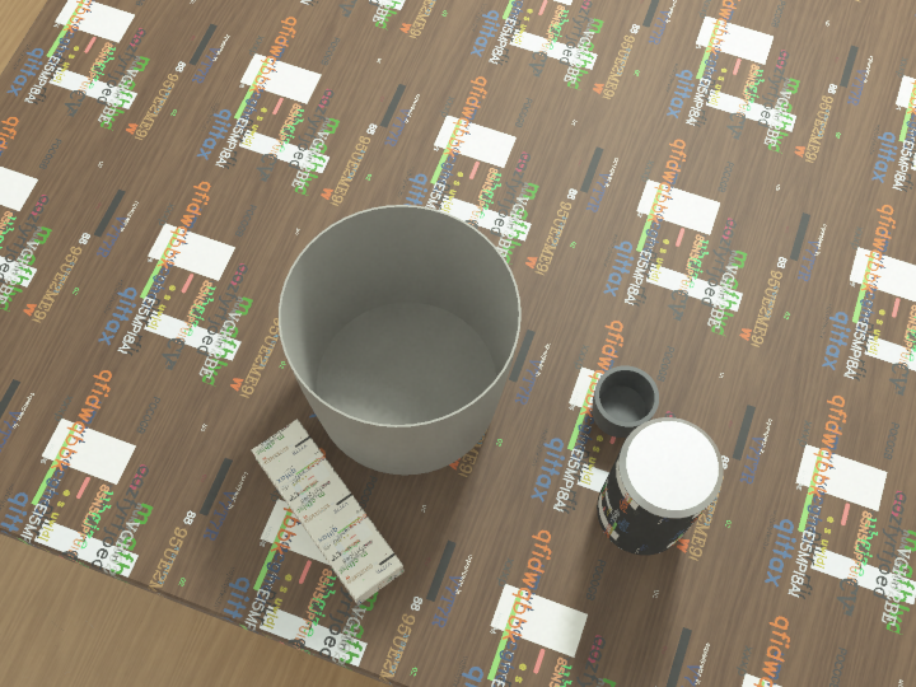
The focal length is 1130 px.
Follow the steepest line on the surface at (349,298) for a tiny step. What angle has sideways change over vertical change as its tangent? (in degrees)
roughly 4 degrees
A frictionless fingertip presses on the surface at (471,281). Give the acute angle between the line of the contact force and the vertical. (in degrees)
roughly 86 degrees
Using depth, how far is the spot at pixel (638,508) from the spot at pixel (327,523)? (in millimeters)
roughly 221 mm
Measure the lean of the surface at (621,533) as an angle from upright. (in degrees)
roughly 0 degrees
